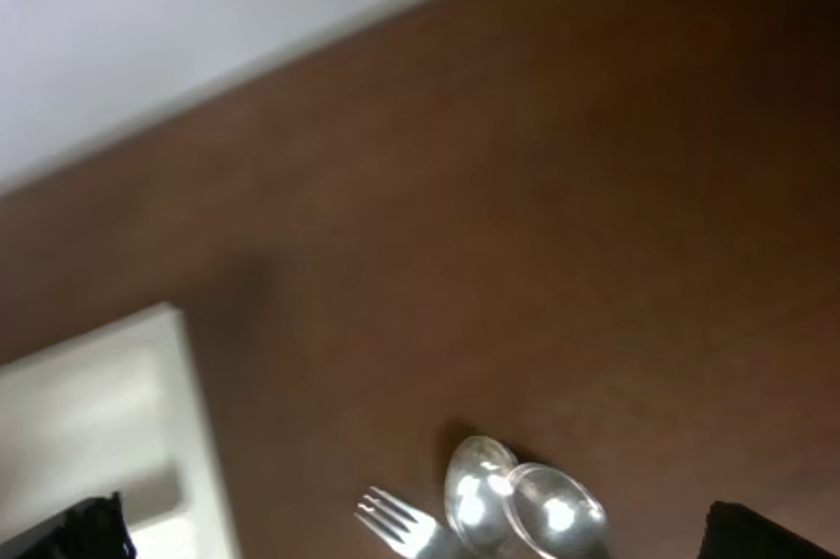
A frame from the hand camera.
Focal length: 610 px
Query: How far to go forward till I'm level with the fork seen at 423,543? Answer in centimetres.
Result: 18.5 centimetres
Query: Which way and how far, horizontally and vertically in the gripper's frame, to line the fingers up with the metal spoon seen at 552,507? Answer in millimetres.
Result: Right 80 millimetres; down 171 millimetres
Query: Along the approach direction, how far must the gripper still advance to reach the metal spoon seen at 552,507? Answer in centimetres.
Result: 19.1 centimetres
